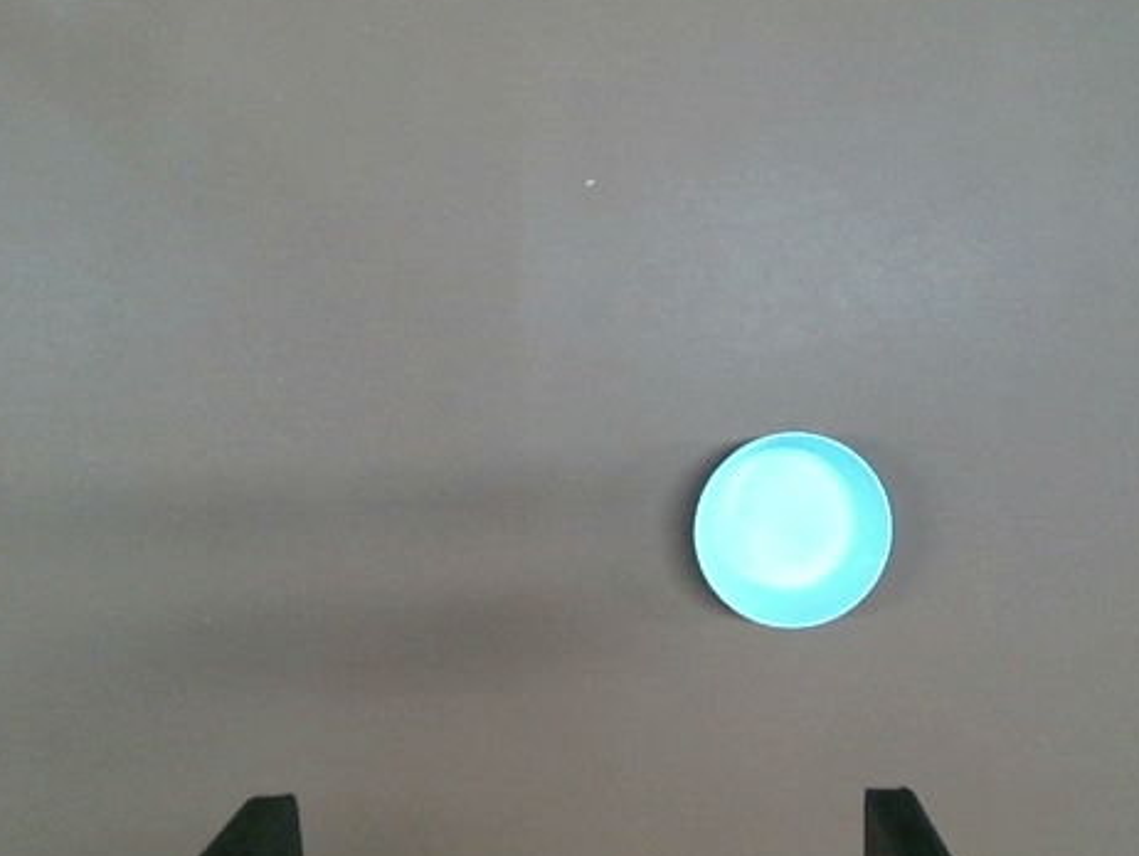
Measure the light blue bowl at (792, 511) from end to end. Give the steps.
Actual size: about 12.2 cm
Endpoints: (793, 432), (793, 627)
Size in the image = 627 - 432 = 195 px
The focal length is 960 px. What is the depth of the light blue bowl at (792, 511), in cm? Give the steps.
Distance from the camera = focal length * actual size / size in the image = 960 * 12.2 / 195 = 60.1 cm
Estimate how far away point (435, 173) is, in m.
0.60
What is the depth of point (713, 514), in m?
0.60
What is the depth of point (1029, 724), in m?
0.63
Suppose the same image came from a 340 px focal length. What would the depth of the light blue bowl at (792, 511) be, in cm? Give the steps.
Distance from the camera = focal length * actual size / size in the image = 340 * 12.2 / 195 = 21.3 cm
